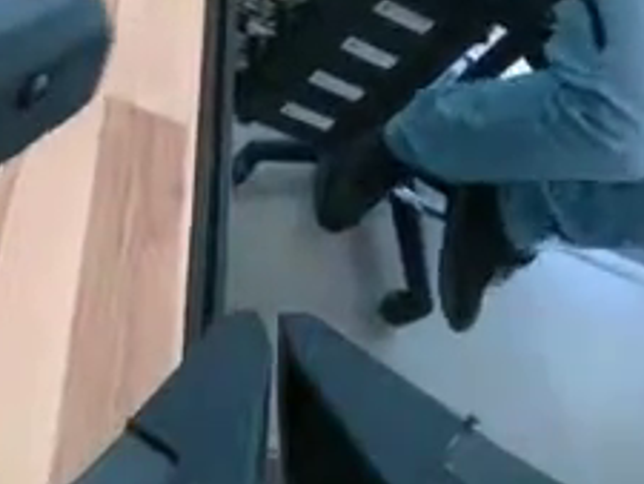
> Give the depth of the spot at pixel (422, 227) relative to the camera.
The camera sees the spot at pixel (422, 227) at a depth of 159.3 cm.
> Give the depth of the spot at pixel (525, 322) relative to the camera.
The camera sees the spot at pixel (525, 322) at a depth of 181.9 cm.
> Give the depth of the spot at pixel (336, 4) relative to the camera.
The camera sees the spot at pixel (336, 4) at a depth of 67.1 cm.
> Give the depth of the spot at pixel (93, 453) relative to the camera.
The camera sees the spot at pixel (93, 453) at a depth of 35.1 cm.
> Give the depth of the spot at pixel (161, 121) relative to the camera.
The camera sees the spot at pixel (161, 121) at a depth of 45.8 cm.
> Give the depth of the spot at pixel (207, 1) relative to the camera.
The camera sees the spot at pixel (207, 1) at a depth of 52.9 cm.
